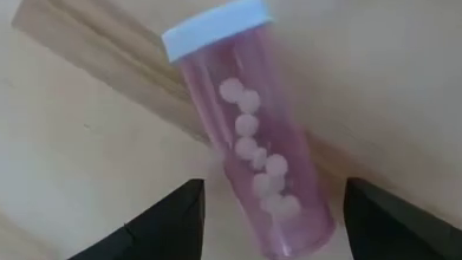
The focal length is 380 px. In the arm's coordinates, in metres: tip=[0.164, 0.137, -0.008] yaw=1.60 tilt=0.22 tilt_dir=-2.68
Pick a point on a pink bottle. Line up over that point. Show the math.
Pink bottle: pixel (218, 43)
Going straight down, the gripper lands at: (277, 194)
Gap right in the image ≈ -0.016 m
Gap up in the image ≈ 0.041 m
Image right, in the arm's axes = (cos(yaw), sin(yaw)) = (cos(1.60), sin(1.60)) = (-0.029, 1.000)
Image up, in the arm's axes = (-sin(yaw), cos(yaw)) = (-1.000, -0.029)
Move = gap right × image right + gap up × image up = -0.016 × (-0.029, 1.000) + 0.041 × (-1.000, -0.029) = (-0.041, -0.017) m
Goal = tip + move = (0.164, 0.137) + (-0.041, -0.017) = (0.123, 0.120) m
Length of the move = √((-0.041)² + (-0.017)²) = 0.044 m
Lined up already (within 0.02 m)? 0.044 ≥ 0.02, so no
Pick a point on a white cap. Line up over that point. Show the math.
White cap: pixel (241, 14)
Going straight down, the gripper lands at: (277, 194)
Gap right in the image ≈ -0.010 m
Gap up in the image ≈ 0.047 m
Image right, in the arm's axes = (cos(yaw), sin(yaw)) = (cos(1.60), sin(1.60)) = (-0.029, 1.000)
Image up, in the arm's axes = (-sin(yaw), cos(yaw)) = (-1.000, -0.029)
Move = gap right × image right + gap up × image up = -0.010 × (-0.029, 1.000) + 0.047 × (-1.000, -0.029) = (-0.047, -0.011) m
Goal = tip + move = (0.164, 0.137) + (-0.047, -0.011) = (0.117, 0.126) m
Length of the move = √((-0.047)² + (-0.011)²) = 0.048 m
Lined up already (within 0.02 m)? 0.048 ≥ 0.02, so no
